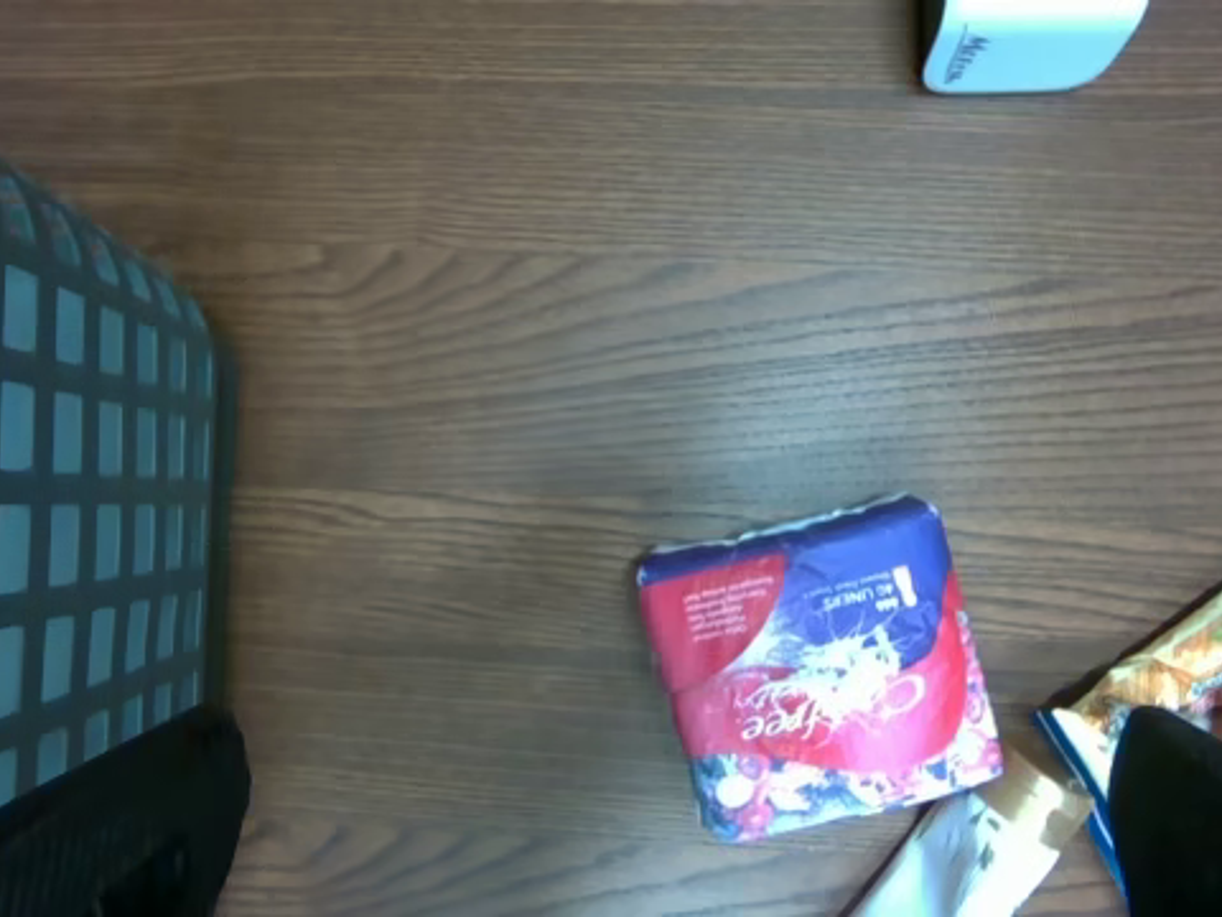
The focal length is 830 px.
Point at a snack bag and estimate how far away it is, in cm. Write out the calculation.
Pixel: (805, 620)
Edge pixels: (673, 705), (969, 630)
Apparent size = sqrt((969 - 673)^2 + (705 - 630)^2) = 305 px
Actual size: about 13.0 cm
Depth = focal length * actual size / apparent size = 830 * 13.0 / 305 = 35.4 cm
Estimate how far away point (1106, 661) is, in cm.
39.9
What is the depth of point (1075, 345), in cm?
40.9
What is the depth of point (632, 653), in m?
0.404
